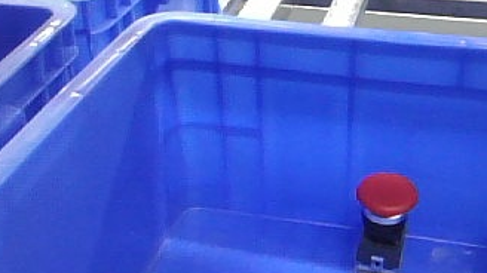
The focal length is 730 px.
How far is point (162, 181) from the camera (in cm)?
50.9
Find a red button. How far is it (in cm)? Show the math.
Location: (388, 195)
Edges: (357, 195), (417, 195)
Apparent span = 417 − 357 = 60 px
Physical span ≈ 3.7 cm
Depth = focal length × physical span ÷ apparent span = 730 × 3.7 ÷ 60 = 45.0 cm
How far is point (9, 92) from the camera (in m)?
0.413
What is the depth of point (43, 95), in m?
0.452
